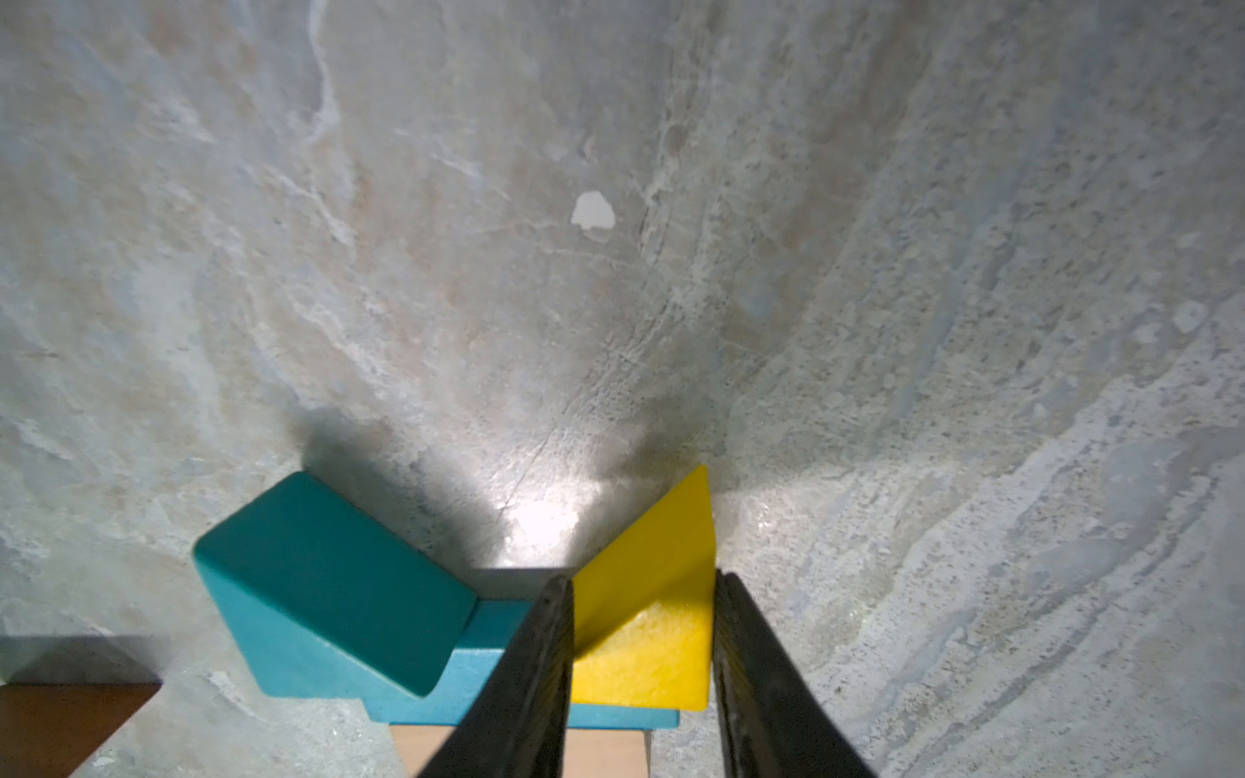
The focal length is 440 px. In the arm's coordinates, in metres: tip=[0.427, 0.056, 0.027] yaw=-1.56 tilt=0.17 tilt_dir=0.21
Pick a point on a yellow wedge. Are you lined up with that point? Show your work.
Yellow wedge: at (648, 606)
Going straight down, the gripper lands at: (635, 634)
Offset right in the picture ≈ 0.002 m
Offset up in the picture ≈ 0.013 m
Picture right, in the arm's axes = (cos(yaw), sin(yaw)) = (cos(-1.56), sin(-1.56)) = (0.011, -1.000)
Picture up, in the arm's axes = (-sin(yaw), cos(yaw)) = (1.000, 0.011)
Move = offset right × picture right + offset up × picture up = 0.002 × (0.011, -1.000) + 0.013 × (1.000, 0.011) = (0.013, -0.002) m
Goal = tip + move = (0.427, 0.056) + (0.013, -0.002) = (0.440, 0.054) m
Distance to move = √(0.013² + (-0.002)²) = 0.013 m
Lined up (within 0.02 m)? 0.013 < 0.02, so yes
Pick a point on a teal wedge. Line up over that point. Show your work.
Teal wedge: at (323, 565)
Going straight down, the gripper lands at: (635, 634)
Offset right in the picture ≈ -0.069 m
Offset up in the picture ≈ 0.012 m
Picture right, in the arm's axes = (cos(yaw), sin(yaw)) = (cos(-1.56), sin(-1.56)) = (0.011, -1.000)
Picture up, in the arm's axes = (-sin(yaw), cos(yaw)) = (1.000, 0.011)
Move = offset right × picture right + offset up × picture up = -0.069 × (0.011, -1.000) + 0.012 × (1.000, 0.011) = (0.011, 0.069) m
Goal = tip + move = (0.427, 0.056) + (0.011, 0.069) = (0.438, 0.125) m
Distance to move = √(0.011² + 0.069²) = 0.070 m
Lined up already (within 0.02 m)? 0.070 ≥ 0.02, so no
